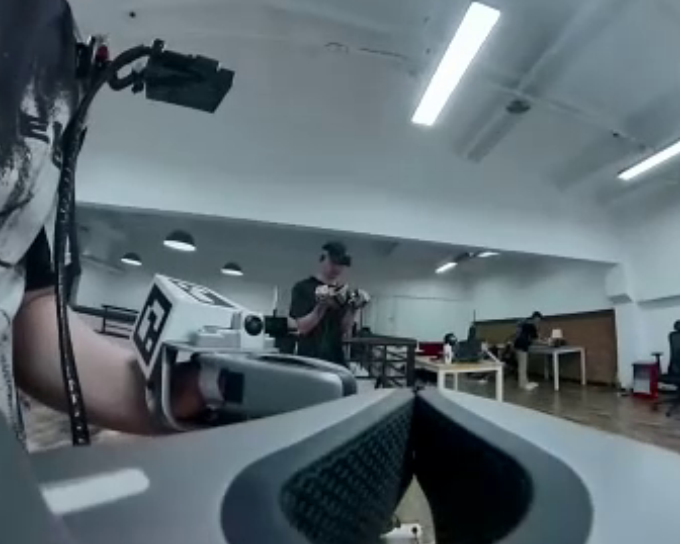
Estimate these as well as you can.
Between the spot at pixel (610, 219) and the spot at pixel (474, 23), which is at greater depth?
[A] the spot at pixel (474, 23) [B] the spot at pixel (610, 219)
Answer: B
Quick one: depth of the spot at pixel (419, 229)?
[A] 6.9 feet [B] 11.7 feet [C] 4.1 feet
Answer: B
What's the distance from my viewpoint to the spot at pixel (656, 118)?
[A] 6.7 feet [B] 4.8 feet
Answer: A
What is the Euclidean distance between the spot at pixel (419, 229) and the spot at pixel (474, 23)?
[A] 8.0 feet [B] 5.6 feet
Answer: A
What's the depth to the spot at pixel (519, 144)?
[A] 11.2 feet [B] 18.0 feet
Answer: A
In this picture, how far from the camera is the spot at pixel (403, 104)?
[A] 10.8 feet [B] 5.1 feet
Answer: A
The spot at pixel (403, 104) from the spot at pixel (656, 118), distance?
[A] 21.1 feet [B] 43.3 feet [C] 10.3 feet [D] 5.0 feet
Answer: C
